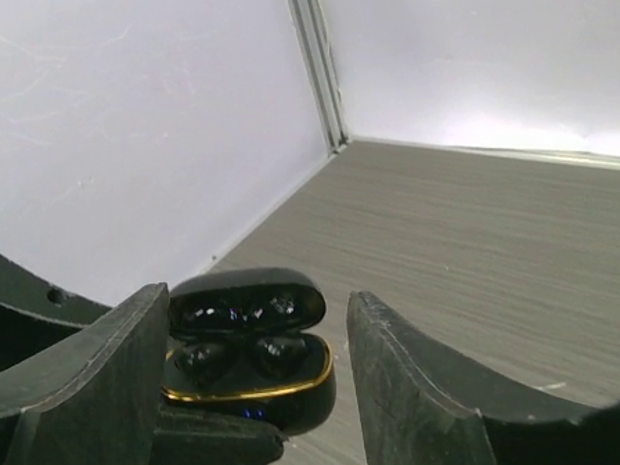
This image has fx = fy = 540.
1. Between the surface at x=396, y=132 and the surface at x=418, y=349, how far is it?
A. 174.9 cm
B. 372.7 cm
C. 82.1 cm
C
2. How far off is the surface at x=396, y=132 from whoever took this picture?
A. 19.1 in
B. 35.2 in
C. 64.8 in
B
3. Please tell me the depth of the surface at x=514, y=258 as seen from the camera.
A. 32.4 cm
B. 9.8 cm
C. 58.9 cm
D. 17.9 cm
C
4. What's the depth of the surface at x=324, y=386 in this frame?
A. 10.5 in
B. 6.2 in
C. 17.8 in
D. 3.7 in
B
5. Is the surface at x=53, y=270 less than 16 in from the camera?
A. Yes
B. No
B
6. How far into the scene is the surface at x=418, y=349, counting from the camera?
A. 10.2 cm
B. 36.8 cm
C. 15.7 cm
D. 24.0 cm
A
